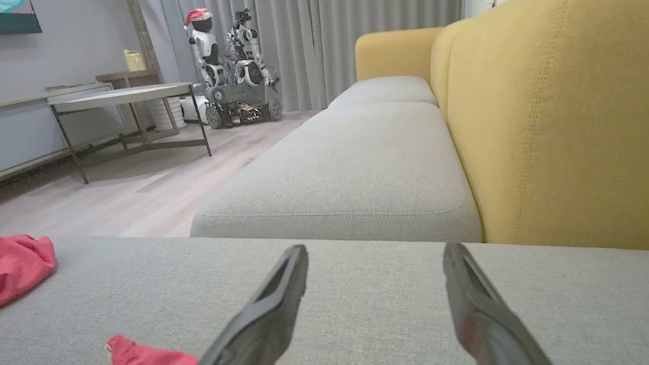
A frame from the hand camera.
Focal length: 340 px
Question: Determine whether the mustard-yellow padded backrest at (604,104) is positioned farther from the camera than the low metal-legged table at (130,97).
Answer: No

Question: Determine whether the surface at (170,60) is positioned farther from the camera than the surface at (543,311).
Answer: Yes

Question: Determine whether the surface at (303,215) is positioned farther from the camera than the surface at (41,214).
Answer: No

Question: Determine whether the surface at (300,139) is positioned farther from the camera than the surface at (193,40).
Answer: No

Question: depth of the surface at (363,128)
Answer: 102.4 centimeters

Question: How far do you reckon the surface at (41,214) is from the low metal-legged table at (130,97)?
Answer: 73.8 centimeters

